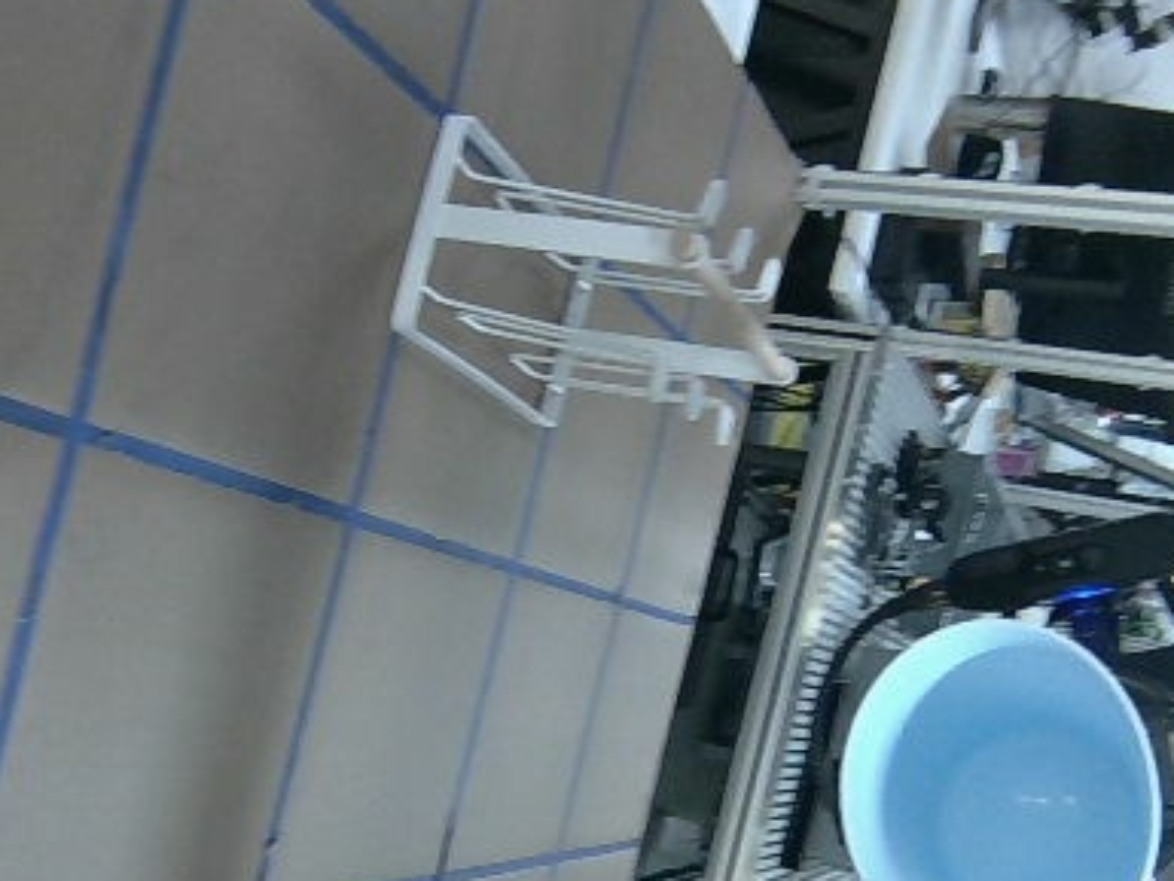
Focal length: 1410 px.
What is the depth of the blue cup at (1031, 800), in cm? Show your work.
True size ≈ 8.9 cm
Edge pixels: (840, 800), (1160, 800)
Apparent size = 1160 - 840 = 320 px
Distance = focal length × true size / apparent size = 1410 × 8.9 / 320 = 39.2 cm
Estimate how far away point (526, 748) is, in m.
1.151
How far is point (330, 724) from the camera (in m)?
0.863
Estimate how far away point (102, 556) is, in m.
0.649
